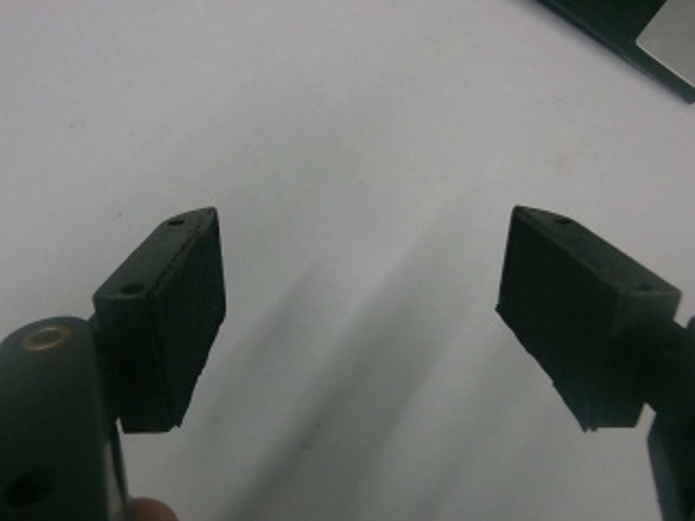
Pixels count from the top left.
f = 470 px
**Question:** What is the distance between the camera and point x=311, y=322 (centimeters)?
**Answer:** ~12.7 centimeters

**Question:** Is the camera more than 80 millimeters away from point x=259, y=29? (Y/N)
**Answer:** Y

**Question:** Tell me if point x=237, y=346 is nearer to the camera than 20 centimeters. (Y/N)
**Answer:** Y

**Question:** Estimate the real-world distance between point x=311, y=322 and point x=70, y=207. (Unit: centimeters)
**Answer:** ~7.7 centimeters

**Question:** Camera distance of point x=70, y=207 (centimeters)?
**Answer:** ~13.1 centimeters

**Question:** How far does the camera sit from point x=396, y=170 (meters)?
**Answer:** ~0.146 meters

